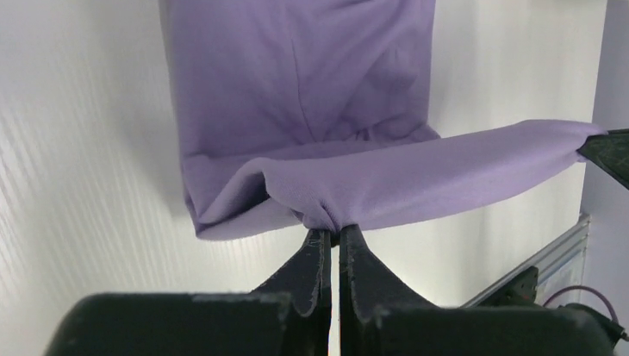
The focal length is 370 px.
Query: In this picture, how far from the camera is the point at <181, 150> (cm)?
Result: 25.5
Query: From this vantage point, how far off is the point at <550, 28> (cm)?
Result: 47.0
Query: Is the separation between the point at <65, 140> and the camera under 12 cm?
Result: No
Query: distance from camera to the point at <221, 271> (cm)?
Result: 29.0
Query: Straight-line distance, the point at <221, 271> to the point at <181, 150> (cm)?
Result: 9.9
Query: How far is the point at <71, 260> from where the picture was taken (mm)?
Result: 234
